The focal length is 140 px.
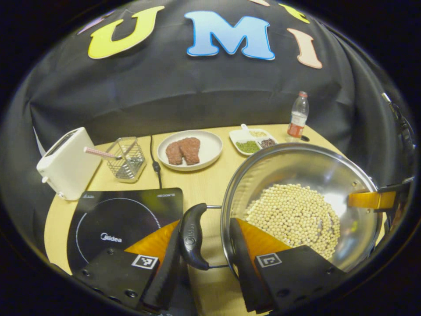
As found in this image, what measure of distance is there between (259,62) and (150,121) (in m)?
0.550

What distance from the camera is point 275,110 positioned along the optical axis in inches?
23.32

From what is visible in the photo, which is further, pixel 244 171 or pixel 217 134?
pixel 217 134

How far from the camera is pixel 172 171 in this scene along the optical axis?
1.343 ft

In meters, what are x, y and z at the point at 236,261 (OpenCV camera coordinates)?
(0.020, 0.085, 0.074)

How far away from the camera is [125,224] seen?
0.673 ft

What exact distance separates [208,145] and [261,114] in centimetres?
31.9

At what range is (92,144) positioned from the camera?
0.394m

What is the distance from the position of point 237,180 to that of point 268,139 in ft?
1.325

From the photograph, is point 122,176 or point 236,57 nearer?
point 122,176

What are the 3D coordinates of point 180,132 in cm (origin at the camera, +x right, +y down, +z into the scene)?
(-11.5, -11.2, 52.9)

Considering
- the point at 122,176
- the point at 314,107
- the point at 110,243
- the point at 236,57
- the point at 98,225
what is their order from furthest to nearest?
the point at 314,107
the point at 236,57
the point at 122,176
the point at 98,225
the point at 110,243

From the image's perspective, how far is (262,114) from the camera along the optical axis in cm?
59.5

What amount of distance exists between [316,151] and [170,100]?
51.7 cm

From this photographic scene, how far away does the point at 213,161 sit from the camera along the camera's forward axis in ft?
1.339

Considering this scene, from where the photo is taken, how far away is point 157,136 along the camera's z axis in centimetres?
58.1

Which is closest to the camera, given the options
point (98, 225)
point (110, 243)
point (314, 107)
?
point (110, 243)

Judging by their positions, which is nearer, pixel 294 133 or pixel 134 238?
pixel 134 238

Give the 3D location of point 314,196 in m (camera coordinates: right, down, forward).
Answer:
(0.205, 0.085, 0.210)

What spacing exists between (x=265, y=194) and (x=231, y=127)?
0.461 meters

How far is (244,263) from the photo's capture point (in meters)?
0.062

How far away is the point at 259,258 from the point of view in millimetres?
62

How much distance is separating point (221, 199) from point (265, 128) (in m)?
0.460
